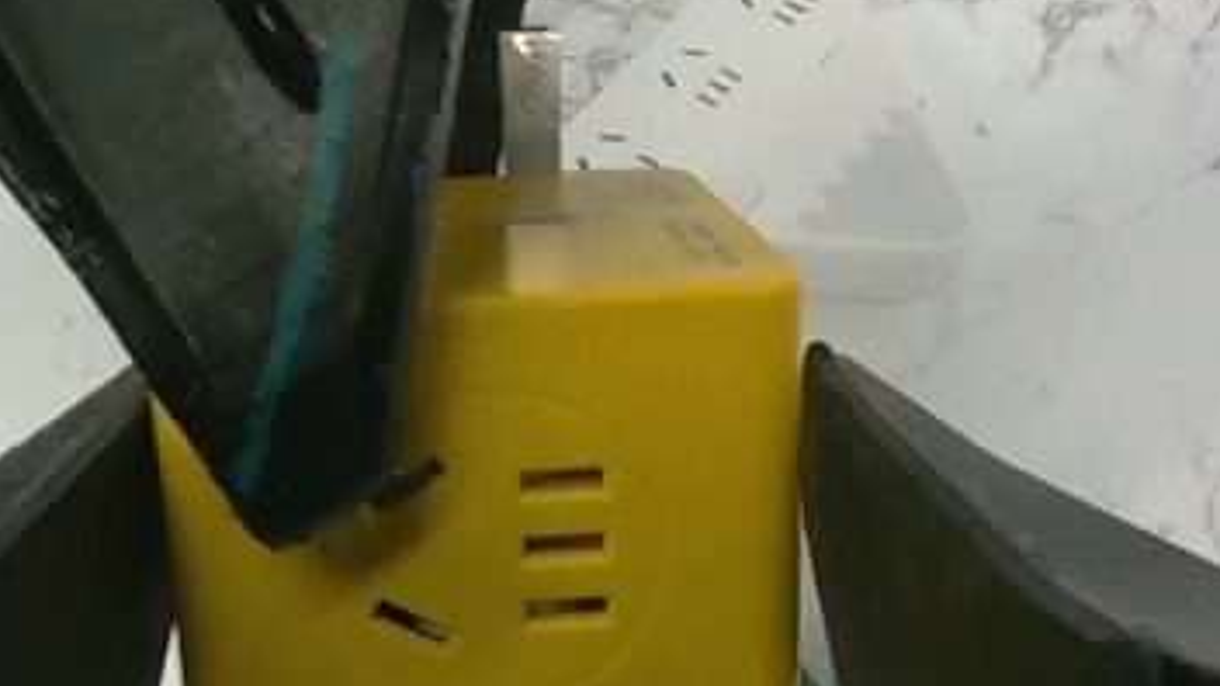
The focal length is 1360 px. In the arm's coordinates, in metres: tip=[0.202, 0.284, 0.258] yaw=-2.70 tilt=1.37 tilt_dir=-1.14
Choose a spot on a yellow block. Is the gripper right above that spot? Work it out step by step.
Yellow block: pixel (532, 666)
Going straight down, the gripper lands at: (496, 389)
Offset right in the image ~ 0.002 m
Offset up in the image ~ -0.031 m
Image right, in the arm's axes = (cos(yaw), sin(yaw)) = (cos(-2.70), sin(-2.70)) = (-0.904, -0.427)
Image up, in the arm's axes = (-sin(yaw), cos(yaw)) = (0.427, -0.904)
Move = offset right * image right + offset up * image up = 0.002 * (-0.904, -0.427) + (-0.031) * (0.427, -0.904) = (-0.015, 0.027) m
New position = tip + move = (0.202, 0.284) + (-0.015, 0.027) = (0.187, 0.311) m
Length of the move = sqrt((-0.015)**2 + 0.027**2) = 0.031 m
Lined up (within 0.02 m)? 0.031 >= 0.02, so no
